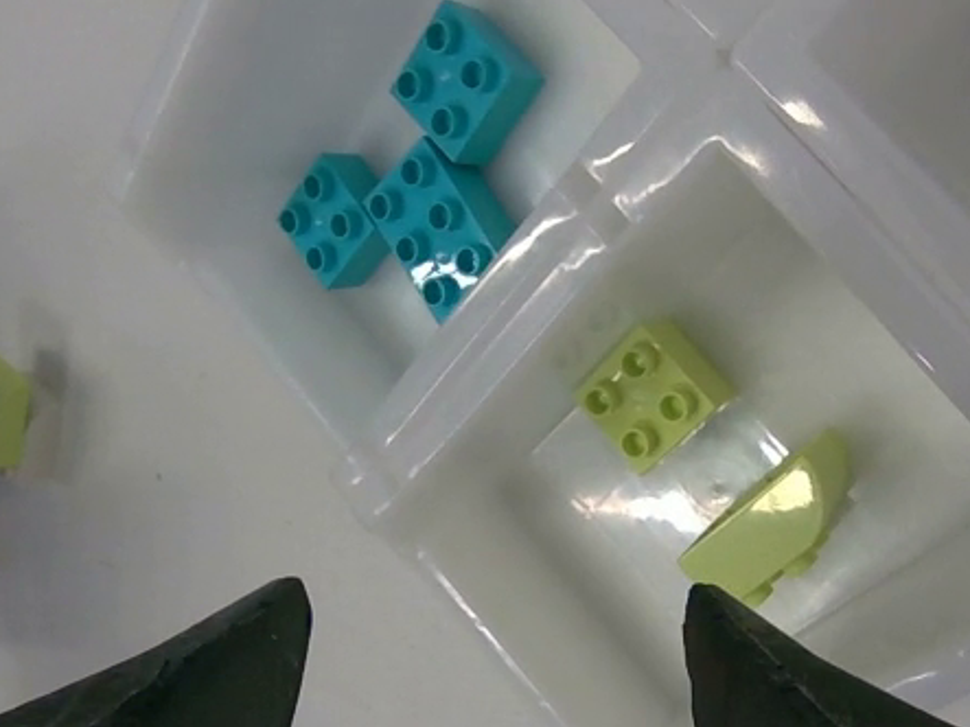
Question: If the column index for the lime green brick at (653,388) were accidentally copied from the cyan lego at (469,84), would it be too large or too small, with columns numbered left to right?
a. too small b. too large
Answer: a

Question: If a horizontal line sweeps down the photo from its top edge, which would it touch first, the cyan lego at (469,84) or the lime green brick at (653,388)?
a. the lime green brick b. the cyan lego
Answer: b

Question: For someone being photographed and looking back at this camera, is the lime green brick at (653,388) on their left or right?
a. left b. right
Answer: a

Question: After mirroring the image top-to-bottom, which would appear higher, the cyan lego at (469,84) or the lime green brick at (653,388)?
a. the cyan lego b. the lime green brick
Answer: b

